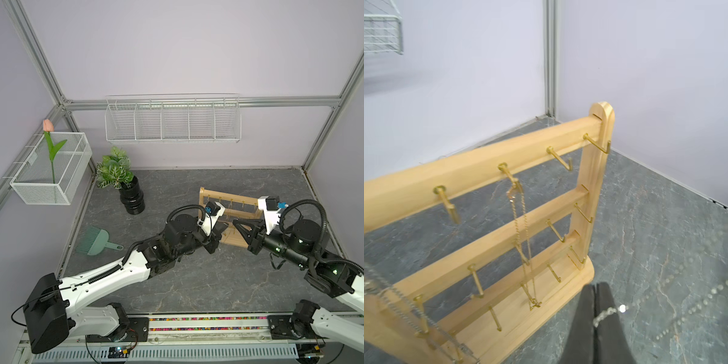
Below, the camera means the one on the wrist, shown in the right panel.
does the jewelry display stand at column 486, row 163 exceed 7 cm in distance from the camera yes
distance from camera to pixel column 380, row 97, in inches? It's roughly 19.7 in from the lens.
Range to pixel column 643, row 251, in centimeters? Pixel column 643, row 251 sits about 38.7 cm away.
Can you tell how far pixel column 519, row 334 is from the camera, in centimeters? Roughly 30.5 cm from the viewpoint.
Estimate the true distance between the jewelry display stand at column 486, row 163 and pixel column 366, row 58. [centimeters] Just about 46.5 cm.
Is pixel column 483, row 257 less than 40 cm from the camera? yes
